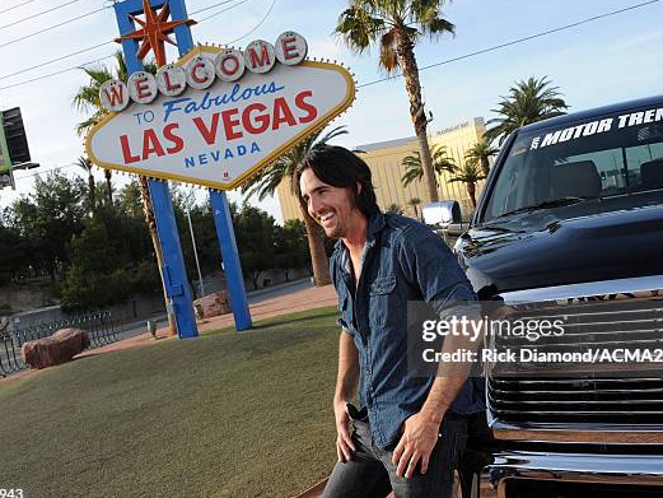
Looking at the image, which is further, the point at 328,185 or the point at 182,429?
the point at 182,429

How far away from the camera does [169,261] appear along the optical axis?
16.5 m

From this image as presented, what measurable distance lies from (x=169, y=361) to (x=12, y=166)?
28500mm

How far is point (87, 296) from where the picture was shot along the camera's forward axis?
4185 cm

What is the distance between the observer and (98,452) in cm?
676

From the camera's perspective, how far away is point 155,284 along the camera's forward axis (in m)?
46.4

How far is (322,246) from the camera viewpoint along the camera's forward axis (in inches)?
1248

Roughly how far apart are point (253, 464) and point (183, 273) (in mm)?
11607

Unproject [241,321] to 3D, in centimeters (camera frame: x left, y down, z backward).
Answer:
(199, 160, -1607)

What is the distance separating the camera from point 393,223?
2229 millimetres

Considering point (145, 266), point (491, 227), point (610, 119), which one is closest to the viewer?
point (491, 227)

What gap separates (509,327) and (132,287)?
44.5 m

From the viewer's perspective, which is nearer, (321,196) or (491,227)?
(321,196)

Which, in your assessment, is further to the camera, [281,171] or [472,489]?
[281,171]

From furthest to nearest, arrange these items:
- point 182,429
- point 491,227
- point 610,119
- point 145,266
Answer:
point 145,266 → point 182,429 → point 610,119 → point 491,227

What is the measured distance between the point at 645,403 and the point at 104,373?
34.1 ft

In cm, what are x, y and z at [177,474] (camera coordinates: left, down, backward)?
(118, 173, -561)

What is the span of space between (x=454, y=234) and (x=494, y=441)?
75.9 inches

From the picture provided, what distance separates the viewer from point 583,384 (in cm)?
217

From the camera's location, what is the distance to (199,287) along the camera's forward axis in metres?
49.7

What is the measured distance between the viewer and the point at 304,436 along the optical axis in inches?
235

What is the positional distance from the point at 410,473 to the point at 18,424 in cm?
809

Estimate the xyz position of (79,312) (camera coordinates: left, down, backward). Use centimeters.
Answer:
(1460, 369, -4241)
